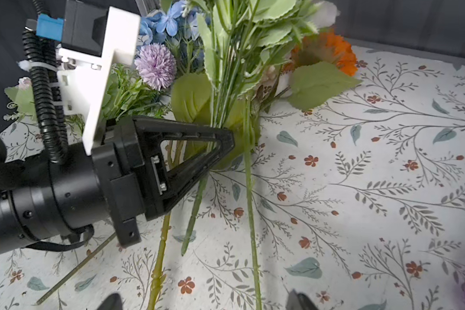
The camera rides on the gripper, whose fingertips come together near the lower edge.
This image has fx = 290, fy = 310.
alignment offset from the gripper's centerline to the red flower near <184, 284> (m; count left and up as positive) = 0.022, -0.171
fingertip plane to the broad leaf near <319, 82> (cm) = 32.3
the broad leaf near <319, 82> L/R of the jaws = right
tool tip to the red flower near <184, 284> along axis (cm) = 14.7
